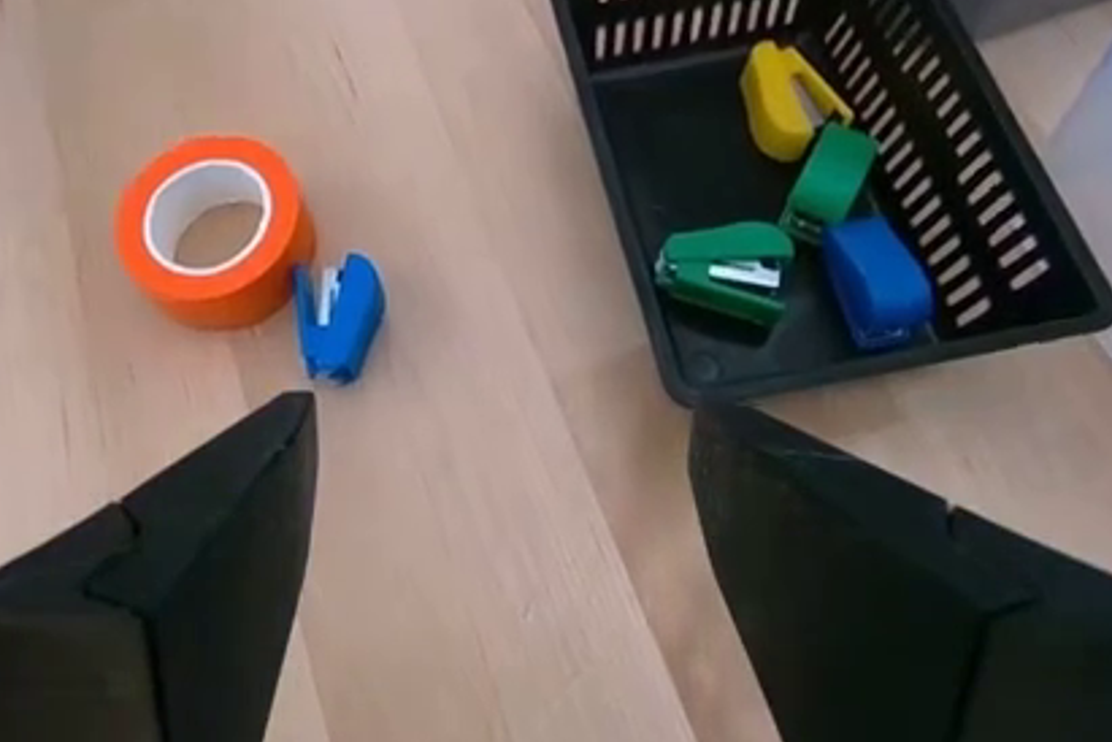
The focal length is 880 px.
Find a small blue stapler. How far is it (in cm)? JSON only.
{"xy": [339, 315], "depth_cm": 27.1}
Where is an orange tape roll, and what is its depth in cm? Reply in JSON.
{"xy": [212, 228], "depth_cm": 30.6}
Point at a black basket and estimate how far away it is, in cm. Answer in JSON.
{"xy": [975, 155], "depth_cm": 24.6}
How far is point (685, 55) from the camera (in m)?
0.315
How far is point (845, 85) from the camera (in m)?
0.298
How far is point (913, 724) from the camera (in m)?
0.066
